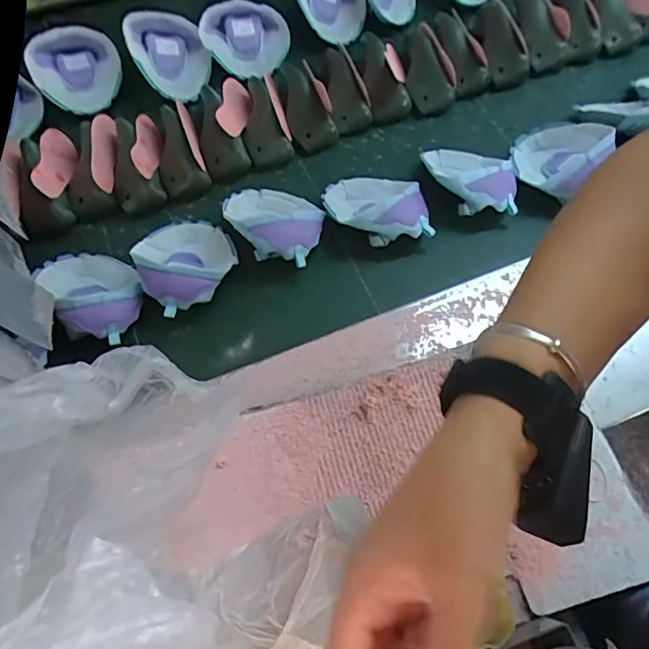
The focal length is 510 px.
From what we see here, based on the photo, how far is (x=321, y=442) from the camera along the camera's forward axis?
0.577 metres

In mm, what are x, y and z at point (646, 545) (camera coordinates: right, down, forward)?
(339, 232, 498)

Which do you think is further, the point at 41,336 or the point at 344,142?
the point at 344,142

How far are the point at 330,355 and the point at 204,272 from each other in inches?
7.51

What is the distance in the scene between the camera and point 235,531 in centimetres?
53.7

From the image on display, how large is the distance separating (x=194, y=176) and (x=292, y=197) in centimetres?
13.9

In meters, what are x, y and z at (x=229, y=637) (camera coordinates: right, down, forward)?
(-0.053, 0.176, 0.278)

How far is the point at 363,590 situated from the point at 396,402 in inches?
15.53

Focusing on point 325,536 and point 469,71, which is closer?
point 325,536

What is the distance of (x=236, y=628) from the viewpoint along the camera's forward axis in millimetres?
278

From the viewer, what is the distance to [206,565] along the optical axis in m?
0.517

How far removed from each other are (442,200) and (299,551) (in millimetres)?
588

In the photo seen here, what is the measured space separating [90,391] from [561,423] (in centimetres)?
29.6

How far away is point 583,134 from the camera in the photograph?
0.780 metres

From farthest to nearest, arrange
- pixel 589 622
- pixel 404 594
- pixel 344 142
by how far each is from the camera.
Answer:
pixel 344 142, pixel 589 622, pixel 404 594

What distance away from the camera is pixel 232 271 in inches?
27.86

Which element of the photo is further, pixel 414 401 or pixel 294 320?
pixel 294 320

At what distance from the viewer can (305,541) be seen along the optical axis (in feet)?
0.950

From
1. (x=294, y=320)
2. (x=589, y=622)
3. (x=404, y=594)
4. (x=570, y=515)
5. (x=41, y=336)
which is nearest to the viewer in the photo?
(x=404, y=594)

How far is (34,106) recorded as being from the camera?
829mm

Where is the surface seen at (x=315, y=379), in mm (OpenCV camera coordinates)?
(-10, 67, 620)

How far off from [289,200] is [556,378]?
23.72 inches

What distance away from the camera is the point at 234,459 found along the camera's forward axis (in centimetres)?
56.5
